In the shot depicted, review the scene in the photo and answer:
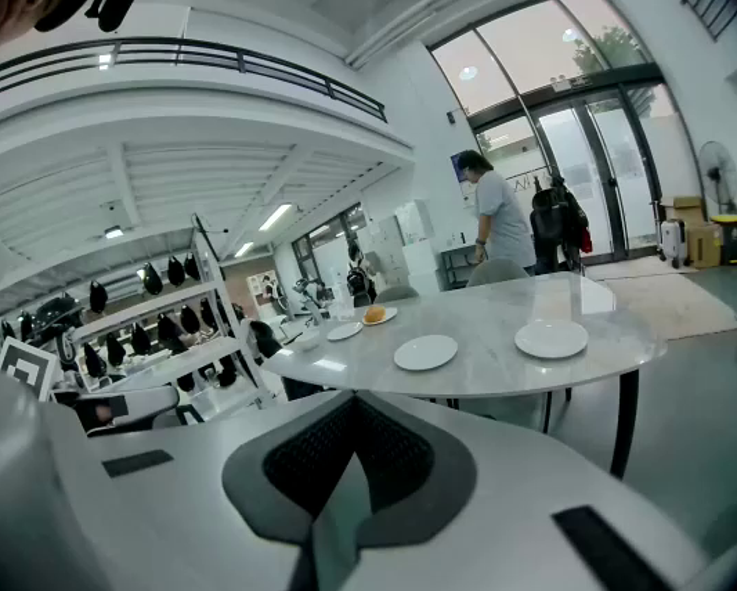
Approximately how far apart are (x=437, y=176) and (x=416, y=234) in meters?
1.04

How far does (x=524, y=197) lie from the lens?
2489mm

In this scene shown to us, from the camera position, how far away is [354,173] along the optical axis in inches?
141.43

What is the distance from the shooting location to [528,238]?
1287 mm

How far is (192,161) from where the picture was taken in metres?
1.53

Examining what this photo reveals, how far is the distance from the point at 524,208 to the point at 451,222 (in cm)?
114.7

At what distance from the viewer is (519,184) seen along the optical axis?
8.072ft

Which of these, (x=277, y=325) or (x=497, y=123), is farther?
(x=277, y=325)

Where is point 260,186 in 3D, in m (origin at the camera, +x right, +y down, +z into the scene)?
(-1.660, -1.691, 2.757)

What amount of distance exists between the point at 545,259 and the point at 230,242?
5.58 m

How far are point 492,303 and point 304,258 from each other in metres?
5.39

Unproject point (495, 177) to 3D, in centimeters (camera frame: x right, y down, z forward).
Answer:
(89.6, -81.0, 121.6)

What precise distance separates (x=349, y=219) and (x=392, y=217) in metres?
1.68

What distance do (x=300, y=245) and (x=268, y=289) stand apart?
148.0cm

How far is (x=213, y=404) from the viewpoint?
3.706ft

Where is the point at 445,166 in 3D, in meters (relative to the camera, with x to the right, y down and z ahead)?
(1.261, -2.048, 2.919)

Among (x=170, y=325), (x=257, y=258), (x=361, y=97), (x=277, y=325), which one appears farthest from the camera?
(x=257, y=258)

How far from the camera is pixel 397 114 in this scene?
299.6 cm

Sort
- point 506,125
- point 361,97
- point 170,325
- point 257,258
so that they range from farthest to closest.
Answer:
point 257,258, point 361,97, point 506,125, point 170,325

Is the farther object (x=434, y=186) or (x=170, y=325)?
(x=434, y=186)

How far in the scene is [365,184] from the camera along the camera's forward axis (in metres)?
3.84

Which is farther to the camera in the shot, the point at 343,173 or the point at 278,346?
the point at 343,173

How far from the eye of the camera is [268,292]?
17.314 feet
